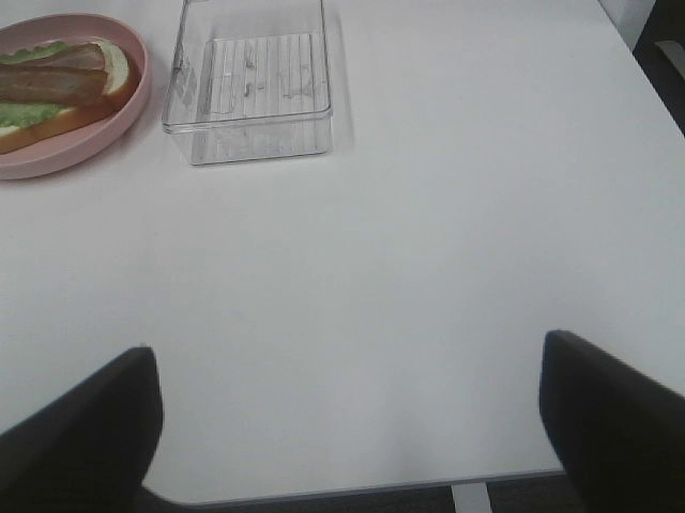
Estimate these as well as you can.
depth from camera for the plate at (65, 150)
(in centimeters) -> Around 43.1cm.
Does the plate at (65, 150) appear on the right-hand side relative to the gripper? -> No.
